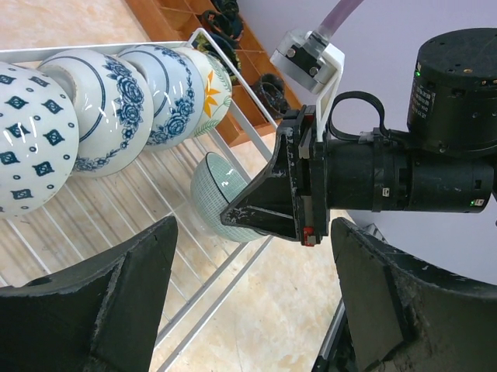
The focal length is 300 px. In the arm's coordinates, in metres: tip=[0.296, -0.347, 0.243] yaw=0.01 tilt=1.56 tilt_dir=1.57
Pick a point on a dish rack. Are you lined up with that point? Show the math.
Dish rack: pixel (95, 213)
Spot straight below the gripper: (114, 324)
Offset right in the picture ≈ -0.053 m
Offset up in the picture ≈ 0.106 m
Picture right, in the arm's axes = (cos(yaw), sin(yaw)) = (cos(0.01), sin(0.01)) = (1.000, 0.010)
Picture up, in the arm's axes = (-sin(yaw), cos(yaw)) = (-0.010, 1.000)
Move = offset right × picture right + offset up × picture up = -0.053 × (1.000, 0.010) + 0.106 × (-0.010, 1.000) = (-0.054, 0.105) m
New position = tip + move = (0.296, -0.347) + (-0.054, 0.105) = (0.242, -0.242) m
Distance to move = √((-0.054)² + 0.105²) = 0.118 m
Lined up (within 0.02 m)? 0.118 ≥ 0.02, so no
